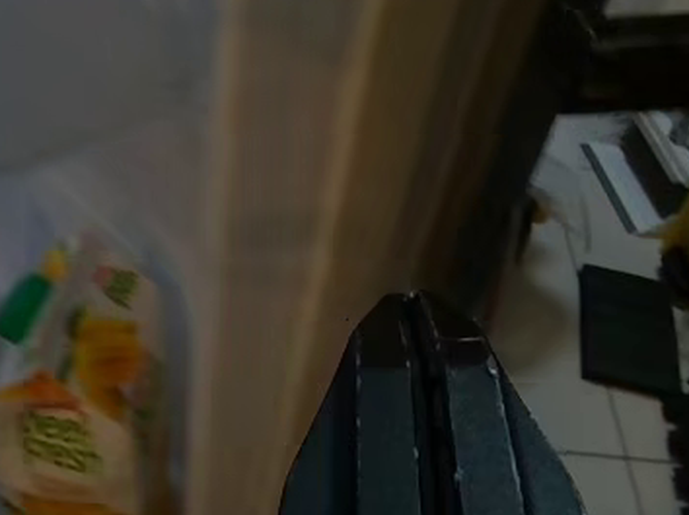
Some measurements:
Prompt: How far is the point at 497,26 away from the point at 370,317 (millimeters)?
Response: roughly 141 millimeters

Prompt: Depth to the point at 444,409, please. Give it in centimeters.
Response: roughly 7.9 centimeters

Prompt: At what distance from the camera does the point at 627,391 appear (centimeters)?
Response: roughly 100.9 centimeters

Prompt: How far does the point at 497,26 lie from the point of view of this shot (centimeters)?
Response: roughly 21.2 centimeters

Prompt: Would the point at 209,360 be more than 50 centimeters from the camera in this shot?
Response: no

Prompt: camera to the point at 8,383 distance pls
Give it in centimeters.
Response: roughly 36.2 centimeters

